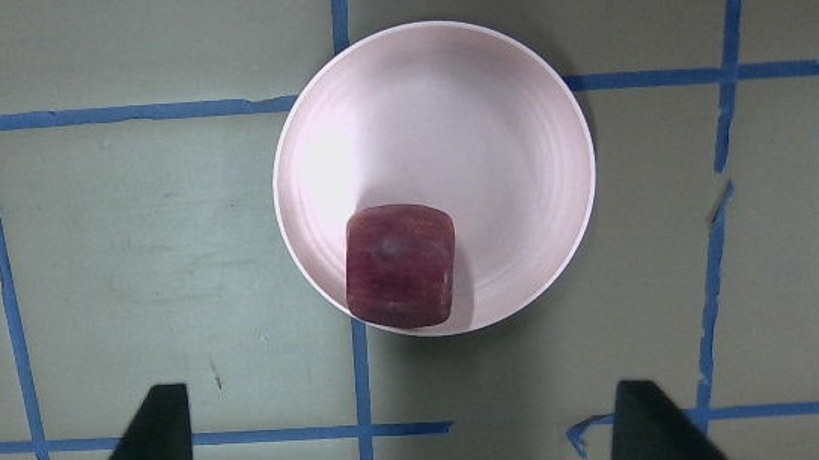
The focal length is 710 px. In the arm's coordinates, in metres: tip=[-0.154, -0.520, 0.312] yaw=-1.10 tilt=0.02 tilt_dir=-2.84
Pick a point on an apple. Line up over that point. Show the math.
Apple: pixel (399, 263)
Where the gripper would land: (379, 182)
Offset right in the image ≈ 0.010 m
Offset up in the image ≈ -0.034 m
Image right, in the arm's axes = (cos(yaw), sin(yaw)) = (cos(-1.10), sin(-1.10)) = (0.454, -0.891)
Image up, in the arm's axes = (-sin(yaw), cos(yaw)) = (0.891, 0.454)
Move = offset right × image right + offset up × image up = 0.010 × (0.454, -0.891) + (-0.034) × (0.891, 0.454) = (-0.026, -0.024) m
Goal = tip + move = (-0.154, -0.520) + (-0.026, -0.024) = (-0.180, -0.544) m
Distance to move = √((-0.026)² + (-0.024)²) = 0.035 m
Already lined up (within 0.02 m)? 0.035 ≥ 0.02, so no
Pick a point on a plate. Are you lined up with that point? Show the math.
Plate: pixel (443, 119)
Where the gripper would land: (379, 182)
Offset right in the image ≈ 0.041 m
Offset up in the image ≈ 0.040 m
Image right, in the arm's axes = (cos(yaw), sin(yaw)) = (cos(-1.10), sin(-1.10)) = (0.454, -0.891)
Image up, in the arm's axes = (-sin(yaw), cos(yaw)) = (0.891, 0.454)
Move = offset right × image right + offset up × image up = 0.041 × (0.454, -0.891) + 0.040 × (0.891, 0.454) = (0.054, -0.018) m
Goal = tip + move = (-0.154, -0.520) + (0.054, -0.018) = (-0.100, -0.538) m
Distance to move = √(0.054² + (-0.018)²) = 0.057 m
Lined up (within 0.02 m)? 0.057 ≥ 0.02, so no
